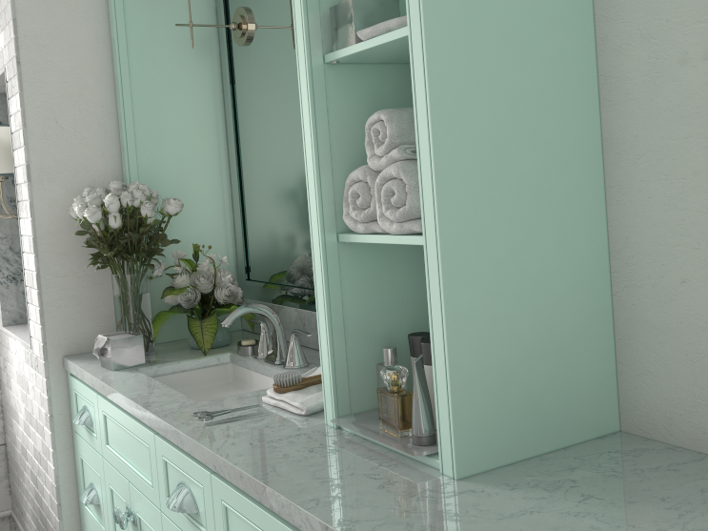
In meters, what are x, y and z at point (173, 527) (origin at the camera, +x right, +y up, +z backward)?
(-0.47, -0.68, -2.21)

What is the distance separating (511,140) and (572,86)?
202mm

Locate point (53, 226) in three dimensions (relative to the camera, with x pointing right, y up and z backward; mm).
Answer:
(-1125, 146, -3120)

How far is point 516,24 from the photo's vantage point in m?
1.64

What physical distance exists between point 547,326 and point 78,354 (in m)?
2.07

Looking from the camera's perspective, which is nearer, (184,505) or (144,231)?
(184,505)

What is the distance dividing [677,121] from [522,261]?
39 cm

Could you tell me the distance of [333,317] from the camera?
77.6 inches

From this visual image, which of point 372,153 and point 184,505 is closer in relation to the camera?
point 372,153

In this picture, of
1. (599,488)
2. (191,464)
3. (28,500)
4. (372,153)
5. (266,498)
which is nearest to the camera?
(599,488)

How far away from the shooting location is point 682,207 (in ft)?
5.35

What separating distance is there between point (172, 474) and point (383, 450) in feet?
2.18

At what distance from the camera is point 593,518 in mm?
1403

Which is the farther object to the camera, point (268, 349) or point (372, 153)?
point (268, 349)

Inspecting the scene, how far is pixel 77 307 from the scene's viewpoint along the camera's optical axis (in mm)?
3183

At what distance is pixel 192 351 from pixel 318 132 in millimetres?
1413

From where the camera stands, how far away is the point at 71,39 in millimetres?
3118

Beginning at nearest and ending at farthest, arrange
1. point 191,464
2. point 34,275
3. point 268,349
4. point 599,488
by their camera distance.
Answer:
point 599,488 < point 191,464 < point 268,349 < point 34,275

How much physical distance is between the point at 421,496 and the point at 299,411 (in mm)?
639

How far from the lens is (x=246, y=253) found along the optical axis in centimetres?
339

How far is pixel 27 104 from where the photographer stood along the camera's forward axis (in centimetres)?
305

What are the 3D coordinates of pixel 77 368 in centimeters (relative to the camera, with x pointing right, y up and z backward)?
(-97, -36, -296)

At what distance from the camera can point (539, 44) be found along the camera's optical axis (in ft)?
5.50
